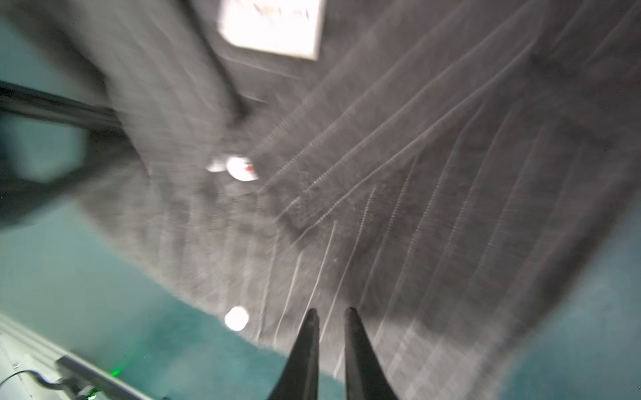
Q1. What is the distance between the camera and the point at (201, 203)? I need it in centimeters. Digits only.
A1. 11.9

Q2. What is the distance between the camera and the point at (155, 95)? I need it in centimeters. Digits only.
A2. 10.0

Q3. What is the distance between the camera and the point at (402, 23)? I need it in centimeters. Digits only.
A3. 7.3

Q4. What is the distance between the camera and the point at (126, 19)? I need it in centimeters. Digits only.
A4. 9.2

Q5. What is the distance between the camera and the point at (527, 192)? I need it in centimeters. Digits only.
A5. 8.6

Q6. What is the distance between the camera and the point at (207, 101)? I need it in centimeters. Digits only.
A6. 9.4

